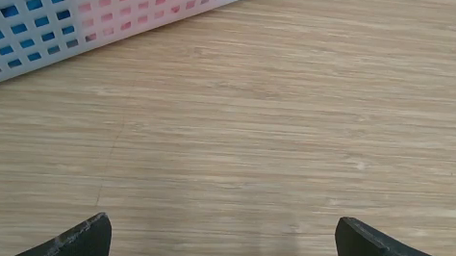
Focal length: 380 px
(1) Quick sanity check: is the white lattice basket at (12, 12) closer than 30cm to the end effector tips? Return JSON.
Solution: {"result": true}
